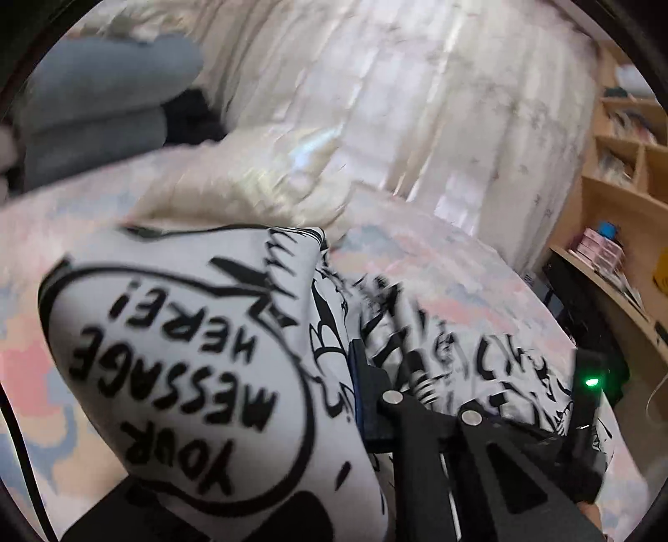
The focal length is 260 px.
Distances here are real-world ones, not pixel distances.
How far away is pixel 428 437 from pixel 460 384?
0.629 ft

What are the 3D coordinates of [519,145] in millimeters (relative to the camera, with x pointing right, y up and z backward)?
(952, 704, -916)

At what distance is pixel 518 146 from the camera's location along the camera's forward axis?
3.028 ft

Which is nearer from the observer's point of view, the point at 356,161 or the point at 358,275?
the point at 358,275

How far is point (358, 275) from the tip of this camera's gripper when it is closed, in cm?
25.5

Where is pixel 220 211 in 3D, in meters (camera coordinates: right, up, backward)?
(-0.125, 0.079, -0.258)

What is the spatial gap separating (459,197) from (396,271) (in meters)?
1.053

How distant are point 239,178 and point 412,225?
643mm

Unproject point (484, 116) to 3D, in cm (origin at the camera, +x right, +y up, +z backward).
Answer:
(77.3, 85.4, -94.5)

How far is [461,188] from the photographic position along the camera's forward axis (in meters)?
1.185

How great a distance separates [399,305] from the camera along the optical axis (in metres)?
0.245

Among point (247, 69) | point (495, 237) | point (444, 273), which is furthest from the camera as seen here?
point (495, 237)

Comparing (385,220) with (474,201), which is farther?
(474,201)

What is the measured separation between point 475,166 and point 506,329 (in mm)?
1056

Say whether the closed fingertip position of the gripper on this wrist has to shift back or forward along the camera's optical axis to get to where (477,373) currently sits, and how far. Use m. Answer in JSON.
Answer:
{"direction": "forward", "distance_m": 0.099}

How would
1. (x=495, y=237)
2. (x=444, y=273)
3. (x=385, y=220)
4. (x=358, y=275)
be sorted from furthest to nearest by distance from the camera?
1. (x=495, y=237)
2. (x=385, y=220)
3. (x=444, y=273)
4. (x=358, y=275)

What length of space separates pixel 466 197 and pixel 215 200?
133.2 centimetres

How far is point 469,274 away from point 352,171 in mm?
872

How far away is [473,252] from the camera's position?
0.851m

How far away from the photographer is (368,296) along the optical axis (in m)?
0.283

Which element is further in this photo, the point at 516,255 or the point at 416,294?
the point at 516,255

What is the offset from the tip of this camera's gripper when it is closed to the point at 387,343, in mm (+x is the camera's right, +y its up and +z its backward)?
(45, -16, -76)

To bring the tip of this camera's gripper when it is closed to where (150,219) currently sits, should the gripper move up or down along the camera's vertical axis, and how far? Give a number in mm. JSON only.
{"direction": "up", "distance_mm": 114}

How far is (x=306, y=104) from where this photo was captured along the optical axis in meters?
1.065

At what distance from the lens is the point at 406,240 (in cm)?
62.4

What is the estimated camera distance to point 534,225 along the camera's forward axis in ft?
3.351

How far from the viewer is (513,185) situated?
100.6 centimetres
